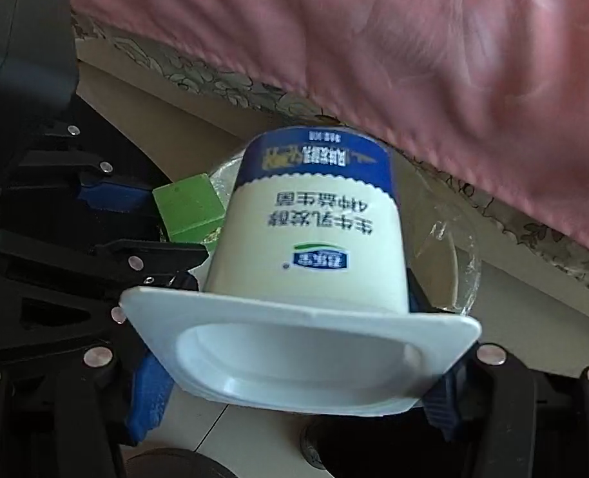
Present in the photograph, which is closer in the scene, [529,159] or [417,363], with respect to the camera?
[417,363]

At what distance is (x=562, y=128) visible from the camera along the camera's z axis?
0.146 metres

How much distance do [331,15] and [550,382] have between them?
0.583 feet

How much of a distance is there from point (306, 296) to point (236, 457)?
0.593 meters

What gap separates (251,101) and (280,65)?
14.0cm

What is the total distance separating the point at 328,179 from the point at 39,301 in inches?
4.00

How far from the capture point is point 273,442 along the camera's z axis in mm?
551

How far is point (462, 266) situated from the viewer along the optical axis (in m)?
0.294

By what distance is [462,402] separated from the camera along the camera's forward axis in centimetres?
7.1

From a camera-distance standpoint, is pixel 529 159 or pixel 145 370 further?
pixel 529 159

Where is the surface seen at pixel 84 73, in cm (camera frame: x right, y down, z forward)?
(-50.9, -38.1, 79.3)

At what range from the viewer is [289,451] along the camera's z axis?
0.545 m

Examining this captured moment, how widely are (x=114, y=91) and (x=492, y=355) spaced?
881 mm

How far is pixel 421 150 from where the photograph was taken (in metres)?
0.217

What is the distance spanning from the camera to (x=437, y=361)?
7.4 centimetres

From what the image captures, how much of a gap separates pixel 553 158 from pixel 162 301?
186 mm

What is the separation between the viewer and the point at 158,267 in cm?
16.5

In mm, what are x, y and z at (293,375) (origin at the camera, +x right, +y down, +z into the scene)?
(0, 35, 97)

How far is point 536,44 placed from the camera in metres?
0.129

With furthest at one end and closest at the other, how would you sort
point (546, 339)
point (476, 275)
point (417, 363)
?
1. point (546, 339)
2. point (476, 275)
3. point (417, 363)

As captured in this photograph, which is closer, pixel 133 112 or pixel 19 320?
pixel 19 320

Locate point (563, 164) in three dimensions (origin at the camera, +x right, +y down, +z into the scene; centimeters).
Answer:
(13.4, -3.2, 16.1)

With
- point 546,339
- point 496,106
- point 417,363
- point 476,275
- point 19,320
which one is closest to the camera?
point 417,363
